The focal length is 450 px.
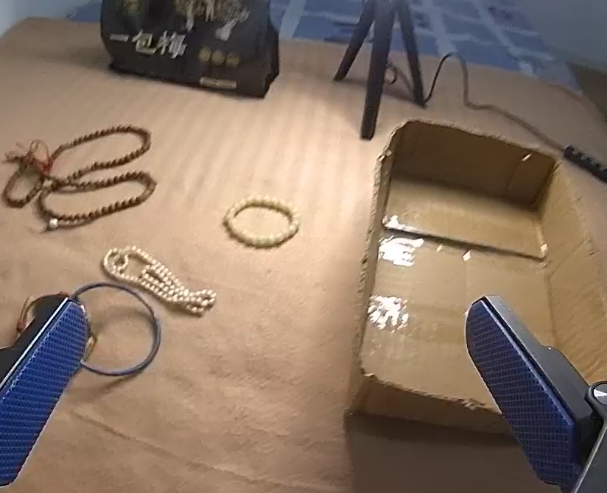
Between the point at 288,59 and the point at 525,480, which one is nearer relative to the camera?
the point at 525,480

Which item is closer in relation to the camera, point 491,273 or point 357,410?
point 357,410

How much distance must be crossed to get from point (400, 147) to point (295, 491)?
0.995 ft

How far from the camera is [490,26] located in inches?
33.19

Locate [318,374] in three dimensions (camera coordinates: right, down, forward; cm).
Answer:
(1.0, 8.5, 29.1)

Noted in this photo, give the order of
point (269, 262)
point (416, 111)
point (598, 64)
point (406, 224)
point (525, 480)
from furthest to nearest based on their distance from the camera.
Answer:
point (598, 64) > point (416, 111) > point (406, 224) > point (269, 262) > point (525, 480)

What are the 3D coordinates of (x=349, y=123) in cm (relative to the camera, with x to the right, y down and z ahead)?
(5.3, -13.8, 49.7)

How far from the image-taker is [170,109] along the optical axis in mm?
482

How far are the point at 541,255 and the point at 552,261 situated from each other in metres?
0.017

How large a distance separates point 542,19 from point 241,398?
1856mm

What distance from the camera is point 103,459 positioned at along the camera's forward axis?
23.5 centimetres

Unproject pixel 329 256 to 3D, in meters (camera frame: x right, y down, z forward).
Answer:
(0.021, 0.008, 0.360)

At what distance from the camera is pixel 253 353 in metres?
0.297

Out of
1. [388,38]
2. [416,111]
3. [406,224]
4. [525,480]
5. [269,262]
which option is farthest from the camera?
[416,111]

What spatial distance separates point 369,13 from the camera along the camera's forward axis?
1.524 ft

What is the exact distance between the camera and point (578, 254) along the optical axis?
1.024 ft

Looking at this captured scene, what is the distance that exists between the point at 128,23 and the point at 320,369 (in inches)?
18.48

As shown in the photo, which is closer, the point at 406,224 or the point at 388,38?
the point at 406,224

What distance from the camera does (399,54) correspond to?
0.635 metres

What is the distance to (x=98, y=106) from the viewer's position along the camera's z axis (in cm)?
47.5

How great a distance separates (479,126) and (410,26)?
152mm

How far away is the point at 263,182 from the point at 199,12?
9.17 inches

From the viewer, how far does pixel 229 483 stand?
23.8 centimetres
